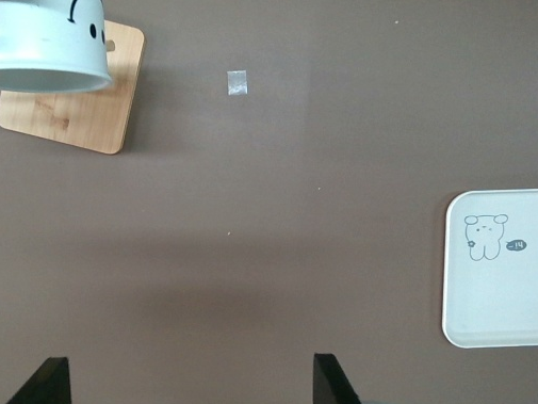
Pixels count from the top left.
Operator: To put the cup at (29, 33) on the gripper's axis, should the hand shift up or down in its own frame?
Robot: up
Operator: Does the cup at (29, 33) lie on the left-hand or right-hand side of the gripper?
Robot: left
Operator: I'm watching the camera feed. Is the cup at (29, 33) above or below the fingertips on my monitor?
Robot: above
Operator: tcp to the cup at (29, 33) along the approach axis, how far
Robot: 0.091m
